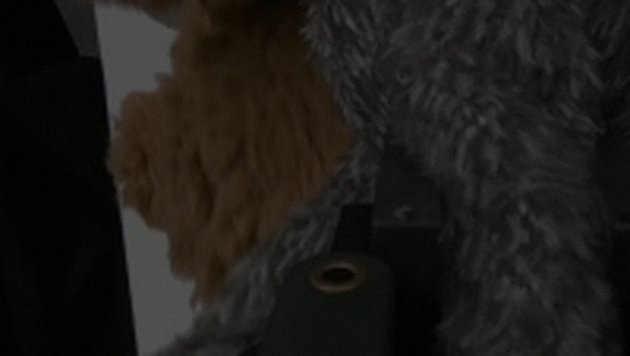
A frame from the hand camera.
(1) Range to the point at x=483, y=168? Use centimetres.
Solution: Depth: 7.6 centimetres.
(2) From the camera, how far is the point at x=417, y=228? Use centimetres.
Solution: Estimated at 7.5 centimetres.
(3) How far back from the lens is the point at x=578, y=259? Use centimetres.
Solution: Maybe 6.9 centimetres.
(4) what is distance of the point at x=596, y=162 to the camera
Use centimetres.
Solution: Roughly 8.4 centimetres from the viewpoint.
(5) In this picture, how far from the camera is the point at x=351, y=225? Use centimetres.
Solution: Estimated at 8.8 centimetres.
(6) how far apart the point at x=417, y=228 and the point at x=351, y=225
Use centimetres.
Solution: It comes to 1.4 centimetres.
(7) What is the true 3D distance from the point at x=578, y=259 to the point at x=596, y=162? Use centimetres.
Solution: Around 2.0 centimetres.
